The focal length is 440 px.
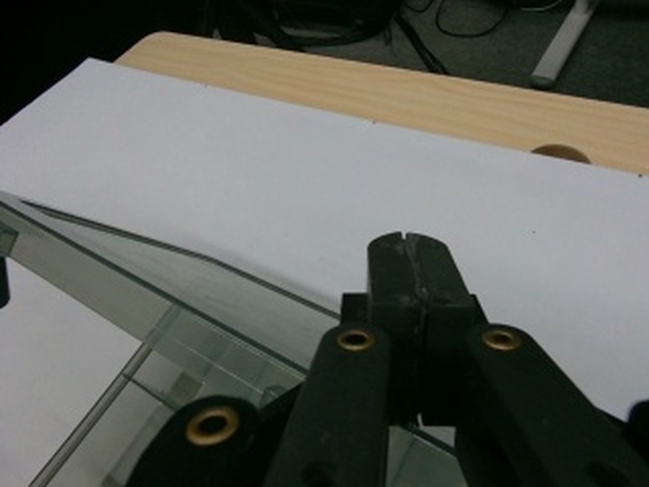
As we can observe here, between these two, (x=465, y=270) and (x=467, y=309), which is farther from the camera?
(x=465, y=270)

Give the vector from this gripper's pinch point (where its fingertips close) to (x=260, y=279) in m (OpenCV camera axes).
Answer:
(-0.062, 0.016, 0.196)

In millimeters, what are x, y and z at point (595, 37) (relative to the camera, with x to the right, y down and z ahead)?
(853, -650, 1307)

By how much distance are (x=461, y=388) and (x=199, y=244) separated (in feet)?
0.948

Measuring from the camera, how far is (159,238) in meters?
0.353

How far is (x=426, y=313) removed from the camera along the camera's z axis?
0.258 feet

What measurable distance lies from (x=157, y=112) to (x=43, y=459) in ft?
1.033

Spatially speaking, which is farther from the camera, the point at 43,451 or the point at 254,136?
the point at 254,136

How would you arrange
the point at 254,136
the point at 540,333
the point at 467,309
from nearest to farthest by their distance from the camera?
the point at 467,309, the point at 540,333, the point at 254,136

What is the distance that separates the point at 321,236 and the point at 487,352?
0.816 ft

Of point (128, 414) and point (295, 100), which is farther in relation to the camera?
point (295, 100)

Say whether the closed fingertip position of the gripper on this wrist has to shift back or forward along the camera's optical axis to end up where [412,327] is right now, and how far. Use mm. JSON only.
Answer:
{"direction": "back", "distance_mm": 31}

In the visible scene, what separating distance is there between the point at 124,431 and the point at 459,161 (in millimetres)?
274

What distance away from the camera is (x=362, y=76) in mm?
442

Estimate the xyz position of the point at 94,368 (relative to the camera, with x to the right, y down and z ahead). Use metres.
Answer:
(-0.149, 0.082, 0.301)

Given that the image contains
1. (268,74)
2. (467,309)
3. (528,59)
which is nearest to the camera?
(467,309)

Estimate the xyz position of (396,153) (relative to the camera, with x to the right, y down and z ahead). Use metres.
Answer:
(0.057, -0.070, 0.340)

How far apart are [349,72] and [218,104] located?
0.136 metres

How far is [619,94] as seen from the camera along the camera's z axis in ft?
3.791

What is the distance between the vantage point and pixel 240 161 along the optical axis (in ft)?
1.252

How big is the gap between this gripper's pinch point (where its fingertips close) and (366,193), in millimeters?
219

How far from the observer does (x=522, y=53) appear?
4.426 ft

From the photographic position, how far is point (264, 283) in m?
0.305

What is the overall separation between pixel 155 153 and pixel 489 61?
1.276 m

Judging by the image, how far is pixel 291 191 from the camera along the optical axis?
1.134ft

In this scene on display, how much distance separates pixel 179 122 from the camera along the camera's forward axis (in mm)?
435

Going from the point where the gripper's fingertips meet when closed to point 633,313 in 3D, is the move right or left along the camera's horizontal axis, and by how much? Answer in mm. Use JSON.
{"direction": "right", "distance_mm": 150}
